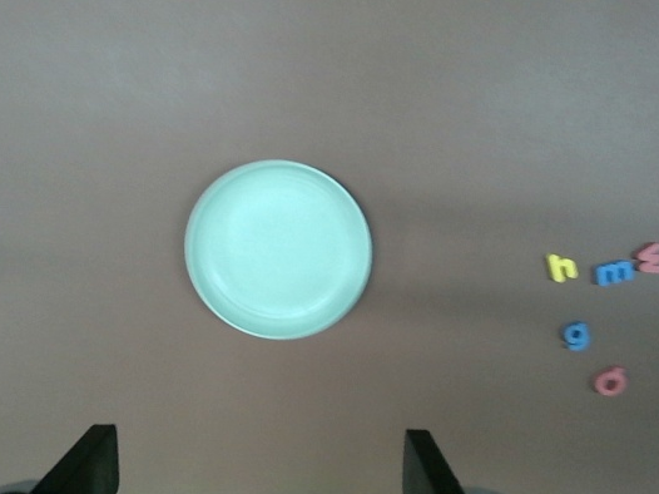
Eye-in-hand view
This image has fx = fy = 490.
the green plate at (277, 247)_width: 202 mm
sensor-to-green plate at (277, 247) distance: 548 mm
